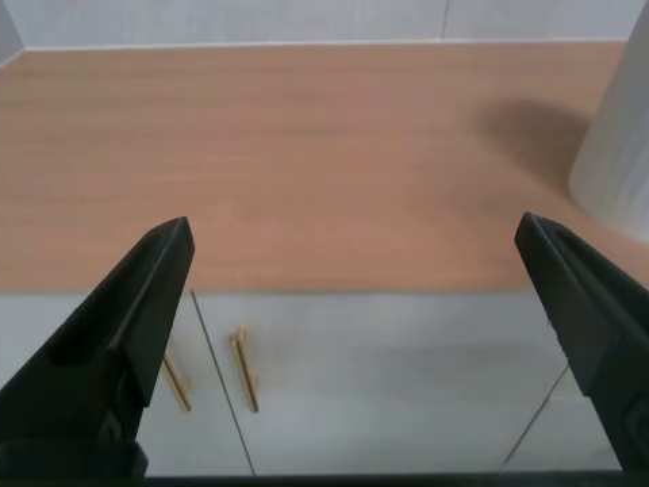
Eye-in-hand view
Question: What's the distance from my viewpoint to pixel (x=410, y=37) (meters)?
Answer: Around 0.856 metres.

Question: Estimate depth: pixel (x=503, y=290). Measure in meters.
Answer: About 0.387 metres.

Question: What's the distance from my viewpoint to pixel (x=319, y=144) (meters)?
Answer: 0.562 metres from the camera.

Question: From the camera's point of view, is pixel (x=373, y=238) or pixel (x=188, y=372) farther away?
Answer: I'd go with pixel (x=188, y=372).

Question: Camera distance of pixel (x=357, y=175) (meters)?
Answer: Depth: 0.507 metres.

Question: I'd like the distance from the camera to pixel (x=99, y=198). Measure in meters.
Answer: It's roughly 0.475 metres from the lens.

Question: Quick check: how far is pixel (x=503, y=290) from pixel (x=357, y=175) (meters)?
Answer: Around 0.208 metres, point to point.

